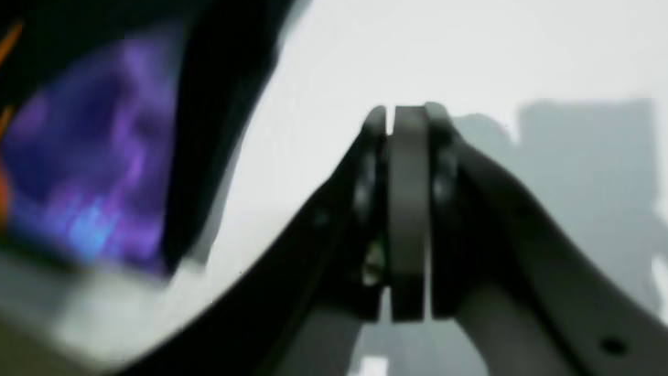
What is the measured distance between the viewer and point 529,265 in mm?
64

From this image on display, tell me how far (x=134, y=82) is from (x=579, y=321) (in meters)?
0.184

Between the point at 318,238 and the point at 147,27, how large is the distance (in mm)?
155

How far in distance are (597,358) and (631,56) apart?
0.479ft

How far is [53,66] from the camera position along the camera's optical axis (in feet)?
0.680

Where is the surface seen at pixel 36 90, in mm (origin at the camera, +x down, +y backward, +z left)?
(-38, -208, 111)

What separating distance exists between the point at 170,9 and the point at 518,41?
0.131m

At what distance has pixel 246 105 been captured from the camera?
0.652 ft

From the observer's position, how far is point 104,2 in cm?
20.2

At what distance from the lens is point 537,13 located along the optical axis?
0.168m

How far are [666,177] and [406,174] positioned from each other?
0.387 feet

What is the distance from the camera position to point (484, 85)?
171 mm

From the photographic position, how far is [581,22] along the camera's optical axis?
0.534 ft

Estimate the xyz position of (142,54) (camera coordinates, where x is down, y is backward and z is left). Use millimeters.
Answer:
(-51, -199, 71)

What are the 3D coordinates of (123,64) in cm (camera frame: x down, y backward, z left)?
(-4.7, -20.0, 7.8)

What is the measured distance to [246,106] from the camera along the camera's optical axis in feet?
0.652

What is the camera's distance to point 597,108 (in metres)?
0.160
